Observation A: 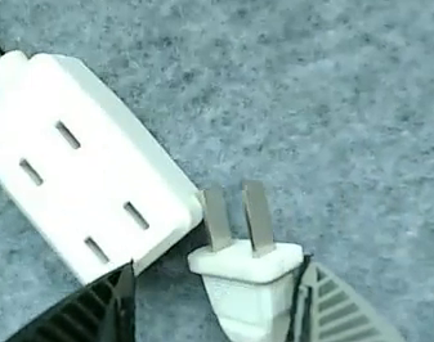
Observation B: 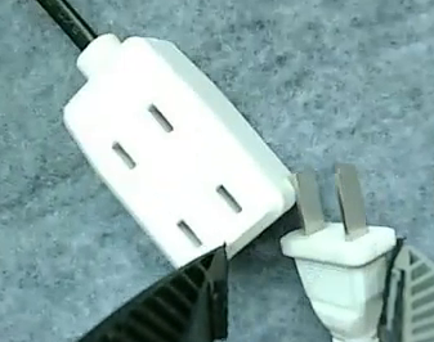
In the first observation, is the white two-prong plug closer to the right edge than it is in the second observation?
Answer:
no
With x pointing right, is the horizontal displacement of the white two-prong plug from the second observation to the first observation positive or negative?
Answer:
negative
